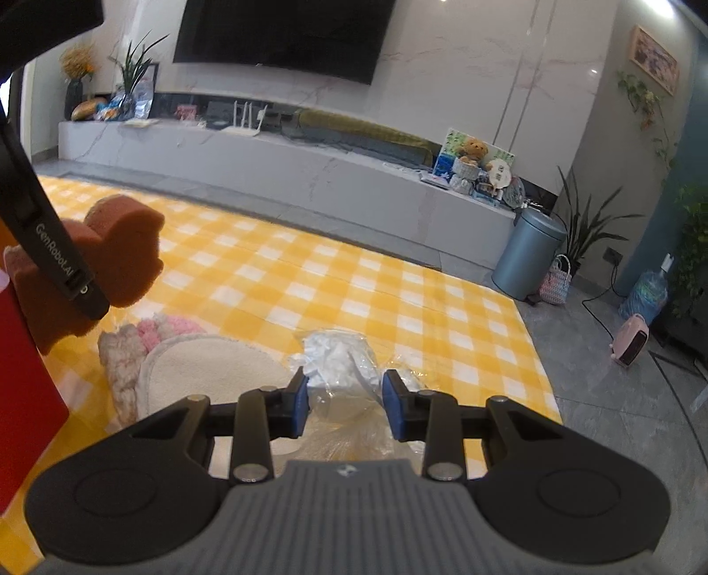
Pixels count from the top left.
1. how far behind the pink heater at (631,341), depth-wise, is pixel (248,122), in meters? Tell me briefly.
0.46 metres, approximately.
2. Calculate the distance from the long TV bench at (310,164) to the pink heater at (631,341). I need it in meters. Answer in a sentence.
I'd say 1.78 metres.
3. What is the distance between the camera and the grey bin at (527,257), in meters? Tell me briefly.
Roughly 1.35 metres.
4. How far is the grey bin at (527,257) to pixel (248,122), in meters? Answer in a sentence.
That's roughly 1.59 metres.
5. Please tell me whether pixel (584,406) or pixel (481,174) is farther from the camera. Answer in a sentence.
Pixel (481,174) is the farther one.
6. depth of the long TV bench at (310,164)
I need it in meters. Tell me briefly.
1.51 metres or so.
